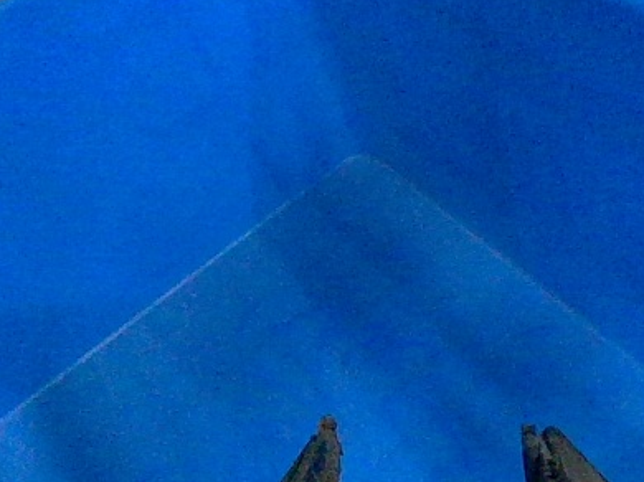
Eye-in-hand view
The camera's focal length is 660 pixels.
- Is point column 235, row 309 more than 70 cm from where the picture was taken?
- no
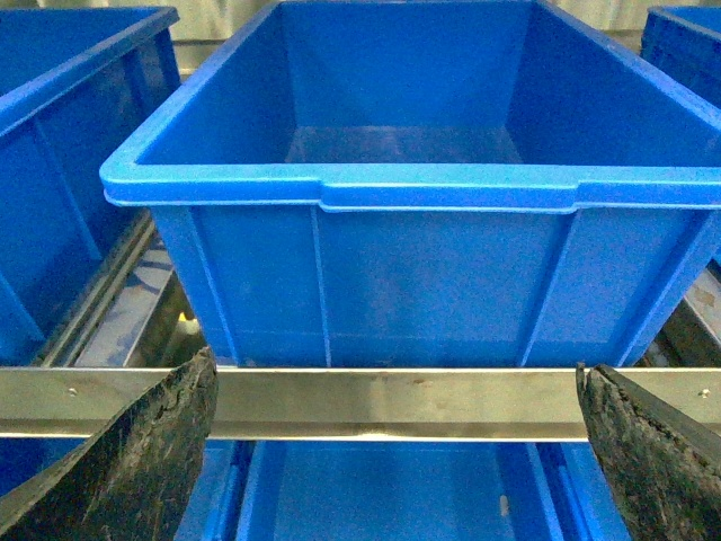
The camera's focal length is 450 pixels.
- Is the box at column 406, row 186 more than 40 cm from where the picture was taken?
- no
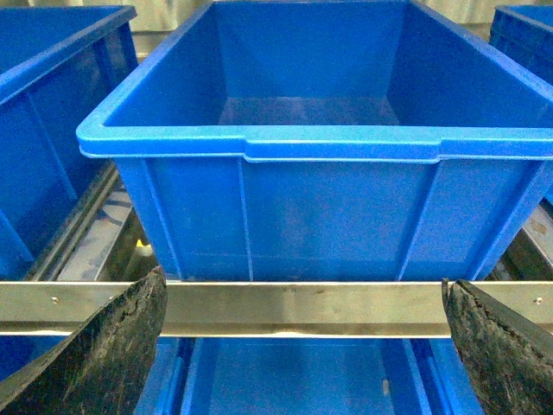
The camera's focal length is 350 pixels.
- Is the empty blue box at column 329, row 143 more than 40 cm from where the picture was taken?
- no
